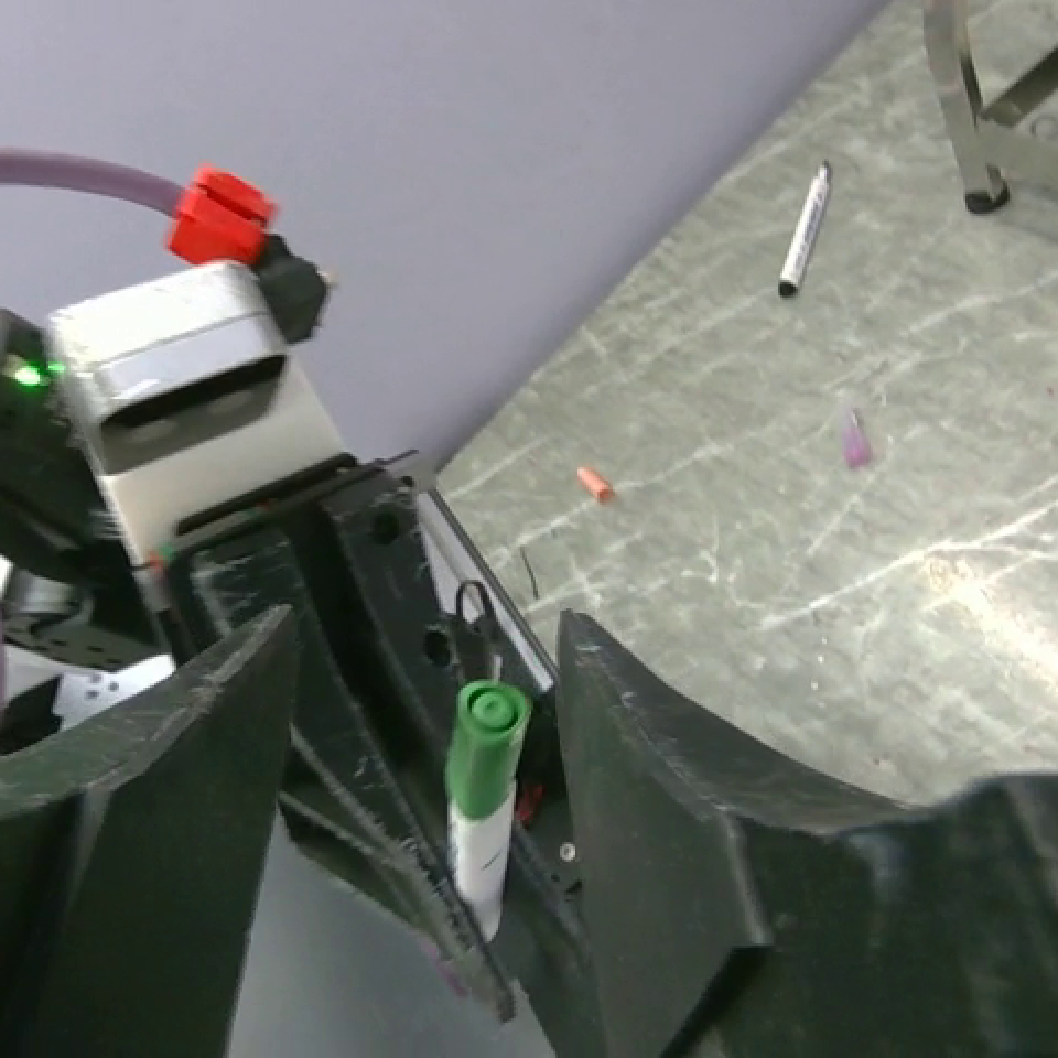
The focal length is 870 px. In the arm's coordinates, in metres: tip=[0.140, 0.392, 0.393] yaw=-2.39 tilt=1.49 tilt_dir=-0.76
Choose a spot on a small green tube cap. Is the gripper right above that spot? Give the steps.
Small green tube cap: at (492, 710)
Spot straight below the gripper: (959, 922)
Offset right in the image ≈ 0.007 m, ignoring height (the point only appears left of the landing spot because of the viewpoint)
Offset up in the image ≈ -0.012 m, ignoring height (the point only appears above the landing spot because of the viewpoint)
Image right, in the arm's axes = (cos(yaw), sin(yaw)) = (cos(-2.39), sin(-2.39)) = (-0.731, -0.683)
Image up, in the arm's axes = (-sin(yaw), cos(yaw)) = (0.683, -0.731)
Move = offset right × image right + offset up × image up = 0.007 × (-0.731, -0.683) + (-0.012) × (0.683, -0.731) = (-0.013, 0.004) m
New position = tip + move = (0.140, 0.392) + (-0.013, 0.004) = (0.127, 0.396) m
Distance to move = √((-0.013)² + 0.004²) = 0.014 m
Lined up (within 0.02 m)? 0.014 < 0.02, so yes
